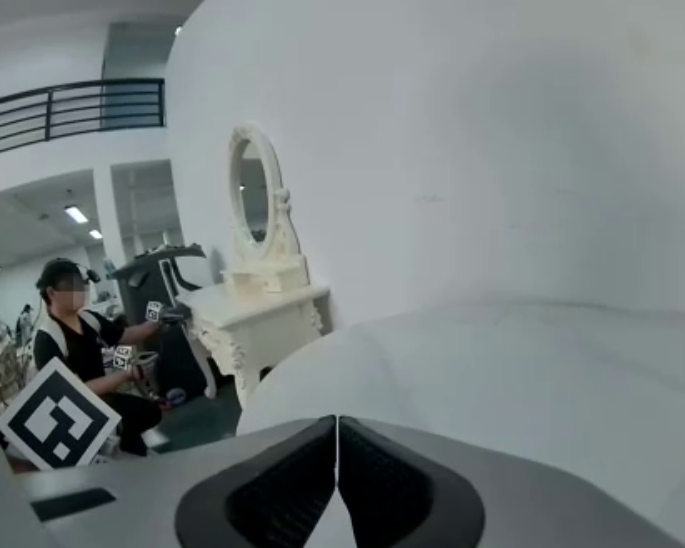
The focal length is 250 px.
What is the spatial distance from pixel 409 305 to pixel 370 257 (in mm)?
202

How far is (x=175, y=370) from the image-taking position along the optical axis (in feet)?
4.799

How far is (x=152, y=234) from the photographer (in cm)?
281.3

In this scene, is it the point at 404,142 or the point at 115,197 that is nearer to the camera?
the point at 404,142

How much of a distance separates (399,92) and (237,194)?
1095mm

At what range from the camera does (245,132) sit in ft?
3.764

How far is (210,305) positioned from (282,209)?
52.0cm

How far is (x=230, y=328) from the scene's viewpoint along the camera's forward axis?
2.463 ft

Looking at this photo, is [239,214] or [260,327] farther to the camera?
[239,214]

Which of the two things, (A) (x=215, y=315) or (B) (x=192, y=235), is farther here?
(B) (x=192, y=235)

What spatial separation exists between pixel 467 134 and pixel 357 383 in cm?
59.7

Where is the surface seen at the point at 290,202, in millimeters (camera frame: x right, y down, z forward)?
(-224, -315, 1078)

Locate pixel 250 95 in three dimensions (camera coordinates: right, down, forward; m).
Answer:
(-0.470, -0.942, 1.144)

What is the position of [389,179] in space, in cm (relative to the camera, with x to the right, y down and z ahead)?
(13.6, -27.9, 71.6)

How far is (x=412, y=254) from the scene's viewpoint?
0.715 meters

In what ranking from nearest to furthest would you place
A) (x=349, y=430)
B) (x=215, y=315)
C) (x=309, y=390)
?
(x=349, y=430) < (x=309, y=390) < (x=215, y=315)

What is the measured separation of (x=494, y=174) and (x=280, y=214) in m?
0.843

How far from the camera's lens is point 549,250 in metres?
0.459

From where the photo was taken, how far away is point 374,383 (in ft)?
1.122

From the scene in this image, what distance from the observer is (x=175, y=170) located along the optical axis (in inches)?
101.93

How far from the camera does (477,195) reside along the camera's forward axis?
551mm

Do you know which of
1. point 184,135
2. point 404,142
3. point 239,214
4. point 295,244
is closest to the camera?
point 404,142

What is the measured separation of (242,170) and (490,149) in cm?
127.4
